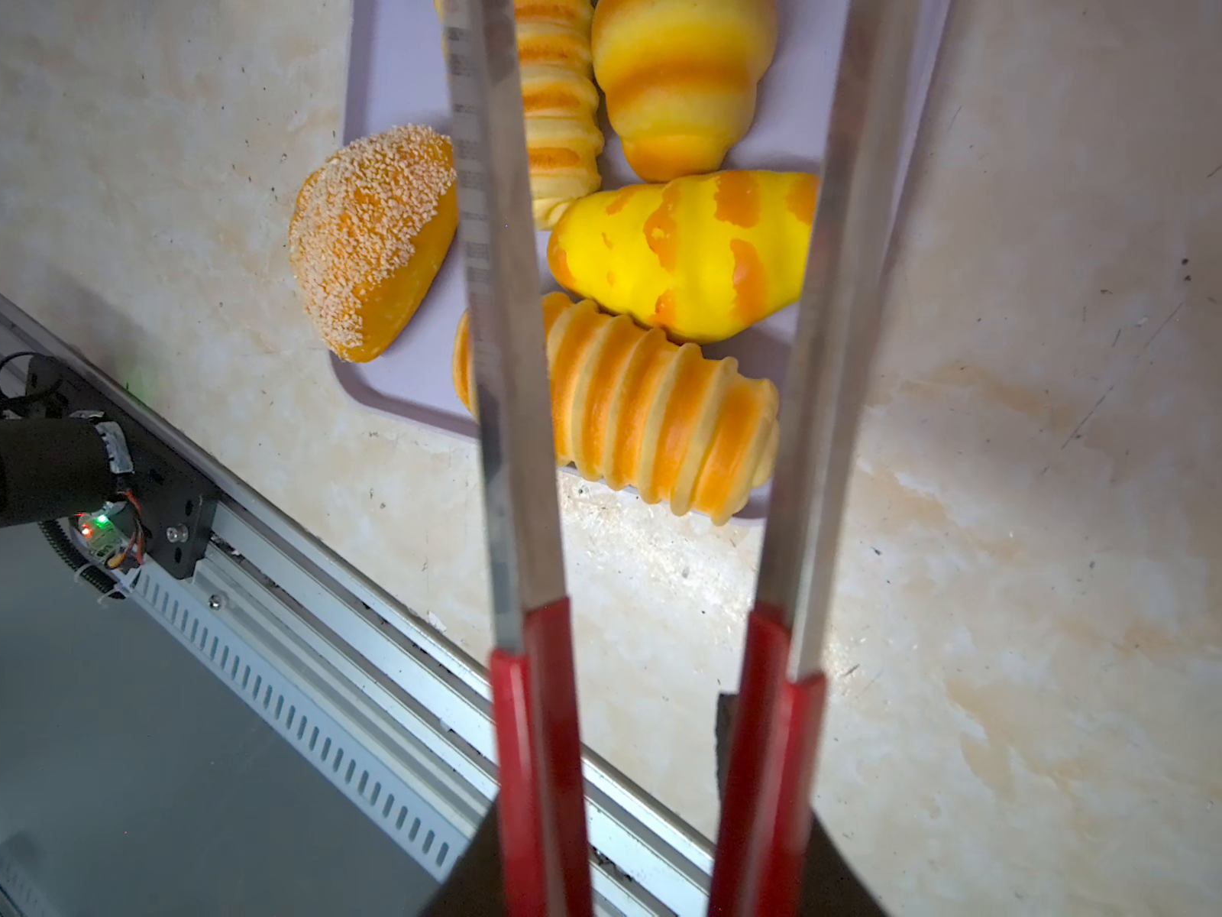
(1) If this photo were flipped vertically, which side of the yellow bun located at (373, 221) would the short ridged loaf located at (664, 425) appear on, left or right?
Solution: right
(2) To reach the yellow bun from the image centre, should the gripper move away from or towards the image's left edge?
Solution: towards
